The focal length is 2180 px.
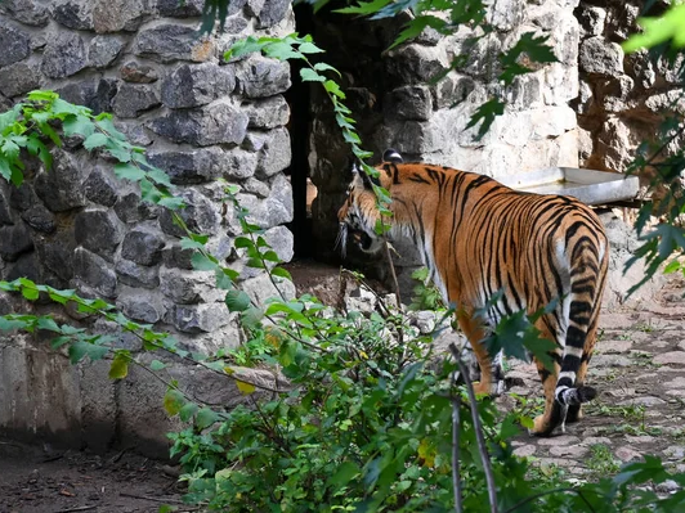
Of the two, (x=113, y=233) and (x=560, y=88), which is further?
(x=560, y=88)

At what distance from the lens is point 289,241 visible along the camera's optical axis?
10423 millimetres

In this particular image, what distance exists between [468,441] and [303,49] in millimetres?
3095

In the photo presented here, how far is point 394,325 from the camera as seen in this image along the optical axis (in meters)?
8.34

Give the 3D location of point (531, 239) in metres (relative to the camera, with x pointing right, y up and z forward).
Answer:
(0.86, 0.08, 9.97)

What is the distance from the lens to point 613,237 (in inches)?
607

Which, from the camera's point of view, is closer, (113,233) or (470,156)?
(113,233)

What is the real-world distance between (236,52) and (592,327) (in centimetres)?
312

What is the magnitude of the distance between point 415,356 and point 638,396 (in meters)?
2.86

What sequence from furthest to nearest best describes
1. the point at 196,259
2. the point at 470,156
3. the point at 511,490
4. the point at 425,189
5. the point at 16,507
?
the point at 470,156 > the point at 425,189 > the point at 16,507 > the point at 196,259 > the point at 511,490

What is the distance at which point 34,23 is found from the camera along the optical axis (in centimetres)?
1007

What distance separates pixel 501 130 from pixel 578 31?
2192 mm

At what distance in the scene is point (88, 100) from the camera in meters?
9.86

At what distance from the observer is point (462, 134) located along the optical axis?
13178 millimetres

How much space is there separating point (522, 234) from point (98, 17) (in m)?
2.20

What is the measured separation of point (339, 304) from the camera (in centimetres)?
951

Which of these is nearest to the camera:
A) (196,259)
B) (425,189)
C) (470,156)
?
(196,259)

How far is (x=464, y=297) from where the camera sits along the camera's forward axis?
35.6 feet

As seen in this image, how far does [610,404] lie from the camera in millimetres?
10927

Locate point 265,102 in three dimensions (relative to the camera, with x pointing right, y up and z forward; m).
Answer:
(-0.35, 0.71, 9.97)

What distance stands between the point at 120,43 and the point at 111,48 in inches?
1.9

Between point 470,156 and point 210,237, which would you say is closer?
point 210,237

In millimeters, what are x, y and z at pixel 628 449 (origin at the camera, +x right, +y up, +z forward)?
(1241, -837, 9435)
